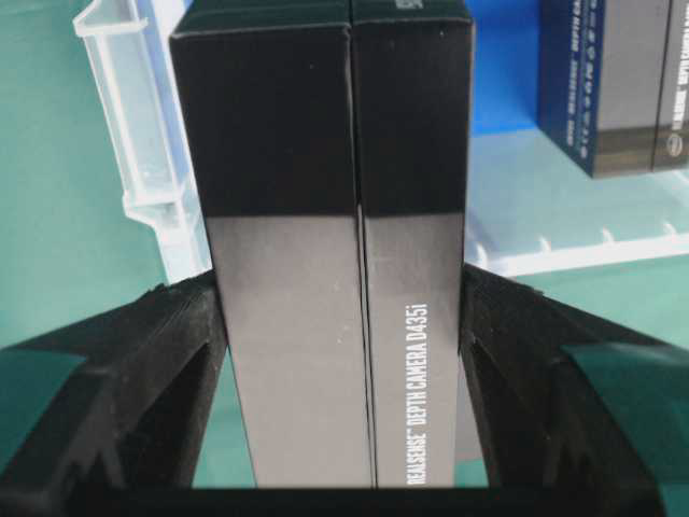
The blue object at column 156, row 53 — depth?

~0.273 m

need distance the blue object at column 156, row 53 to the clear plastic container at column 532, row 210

~0.209 m

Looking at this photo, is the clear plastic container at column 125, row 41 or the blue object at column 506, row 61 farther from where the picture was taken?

The blue object

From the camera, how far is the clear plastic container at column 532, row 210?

~0.368 m

